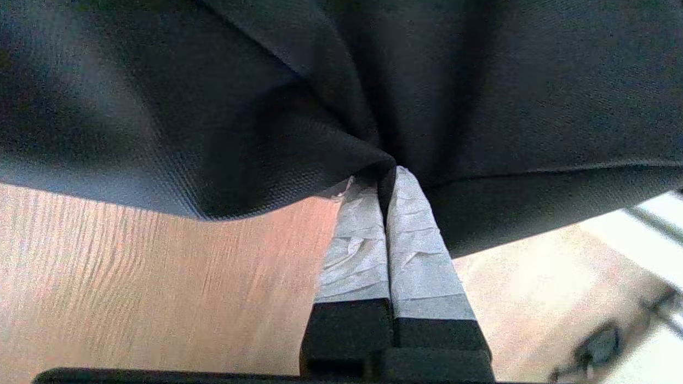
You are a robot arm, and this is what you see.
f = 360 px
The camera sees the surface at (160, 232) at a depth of 42 cm.
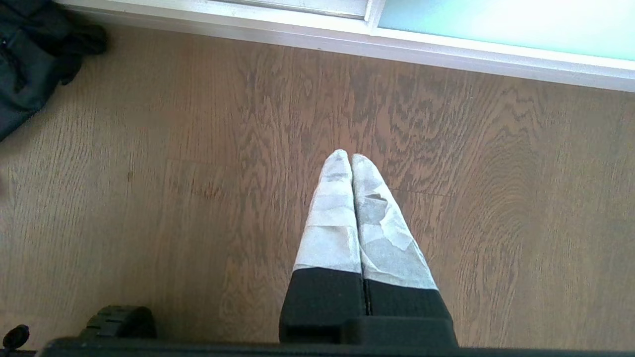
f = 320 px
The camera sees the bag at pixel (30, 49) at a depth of 49 cm.
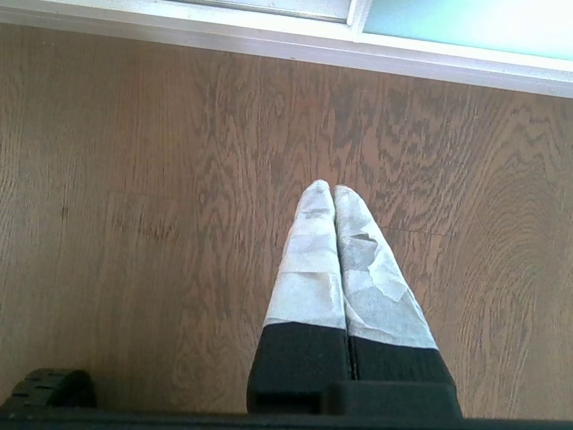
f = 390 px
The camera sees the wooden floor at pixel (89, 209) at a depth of 57 cm.
